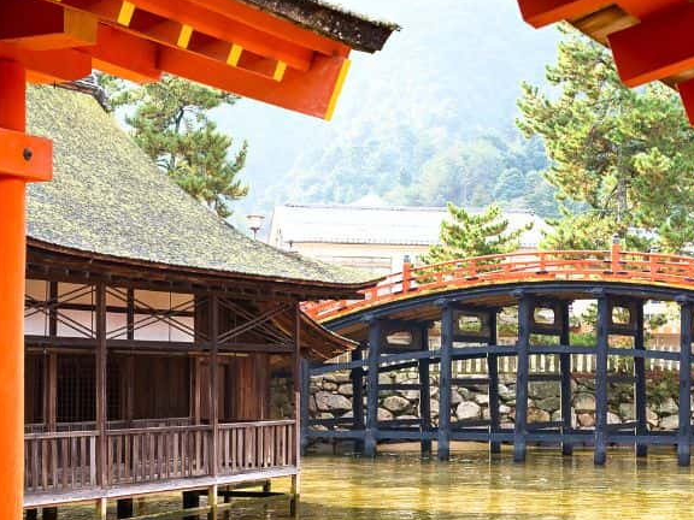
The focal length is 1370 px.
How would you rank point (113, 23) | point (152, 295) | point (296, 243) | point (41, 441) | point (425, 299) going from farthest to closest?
1. point (296, 243)
2. point (425, 299)
3. point (152, 295)
4. point (41, 441)
5. point (113, 23)

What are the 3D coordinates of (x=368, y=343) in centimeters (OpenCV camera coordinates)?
(49, 194, 3171)

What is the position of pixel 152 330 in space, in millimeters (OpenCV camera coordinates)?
(-2554, 929, 18103)

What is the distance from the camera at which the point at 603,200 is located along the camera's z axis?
3958 cm

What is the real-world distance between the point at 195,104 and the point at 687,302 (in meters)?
16.9

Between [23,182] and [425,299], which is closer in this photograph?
[23,182]

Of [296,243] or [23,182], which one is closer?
[23,182]

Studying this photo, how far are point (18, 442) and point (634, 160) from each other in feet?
107

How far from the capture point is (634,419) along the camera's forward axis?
35.2m

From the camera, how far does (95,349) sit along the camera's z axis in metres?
16.2

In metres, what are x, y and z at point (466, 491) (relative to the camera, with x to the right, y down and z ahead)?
(2.03, 3.93, 23.09)

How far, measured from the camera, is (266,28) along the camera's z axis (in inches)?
220

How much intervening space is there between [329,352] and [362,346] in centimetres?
507

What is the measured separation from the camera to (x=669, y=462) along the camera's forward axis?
2929cm

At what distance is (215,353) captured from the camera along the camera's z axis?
1827cm

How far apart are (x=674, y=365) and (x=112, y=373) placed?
72.0 feet

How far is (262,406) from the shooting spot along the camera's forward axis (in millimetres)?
21133

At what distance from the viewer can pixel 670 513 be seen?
19341 millimetres

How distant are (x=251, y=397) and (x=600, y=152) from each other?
21.2 m

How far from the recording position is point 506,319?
40.9 m

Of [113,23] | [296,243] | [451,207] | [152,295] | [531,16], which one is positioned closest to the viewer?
[531,16]

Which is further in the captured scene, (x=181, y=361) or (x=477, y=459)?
(x=477, y=459)

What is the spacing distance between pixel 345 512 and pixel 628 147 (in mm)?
21692
